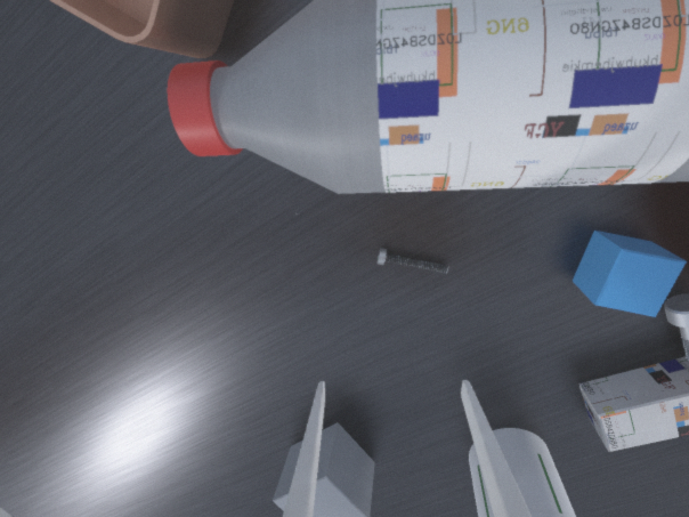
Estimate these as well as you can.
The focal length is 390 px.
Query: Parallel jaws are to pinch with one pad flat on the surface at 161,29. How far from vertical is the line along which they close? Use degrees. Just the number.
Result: 90
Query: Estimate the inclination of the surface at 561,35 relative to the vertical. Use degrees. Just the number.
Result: 68
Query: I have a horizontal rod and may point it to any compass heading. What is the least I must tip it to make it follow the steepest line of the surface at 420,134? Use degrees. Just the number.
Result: 18
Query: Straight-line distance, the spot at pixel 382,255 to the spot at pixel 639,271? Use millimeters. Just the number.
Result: 101
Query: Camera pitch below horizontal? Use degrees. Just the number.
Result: 67
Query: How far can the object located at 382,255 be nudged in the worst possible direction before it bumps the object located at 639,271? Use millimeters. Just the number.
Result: 57
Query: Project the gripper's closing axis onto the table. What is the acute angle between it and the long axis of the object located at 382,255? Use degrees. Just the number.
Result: 10
